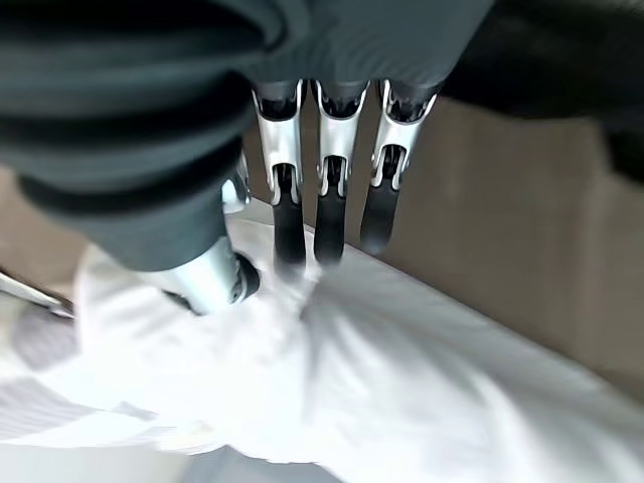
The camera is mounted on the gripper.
the surface at <387, 126> vs the surface at <192, 155> depth delta: 4.5 cm
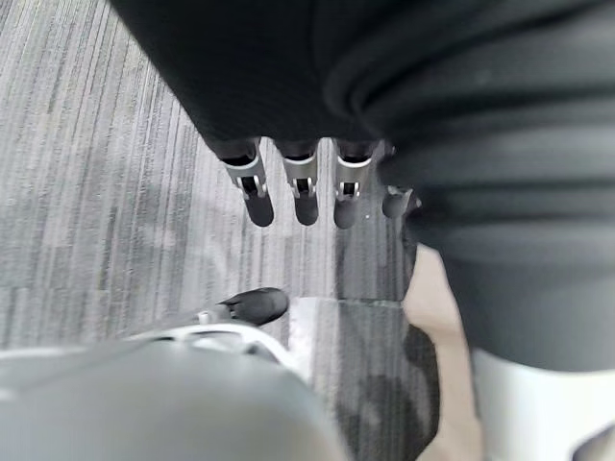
the surface at <48, 57> vs the surface at <151, 403> depth delta: 37.6 cm
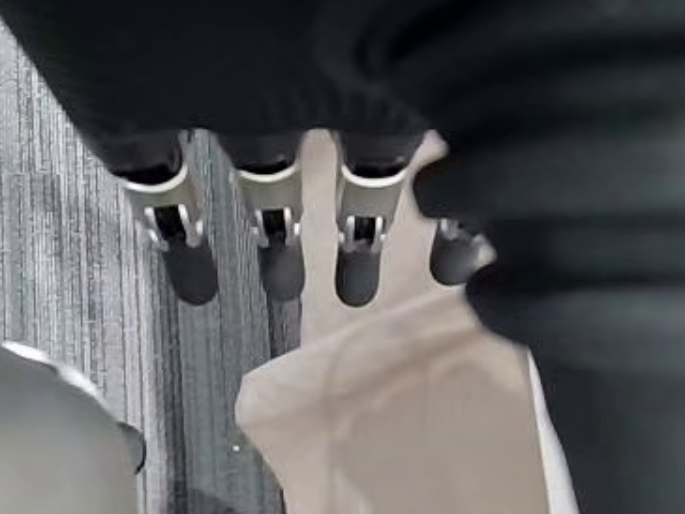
the surface at <224, 383> vs the surface at <205, 45> depth delta: 48.9 cm
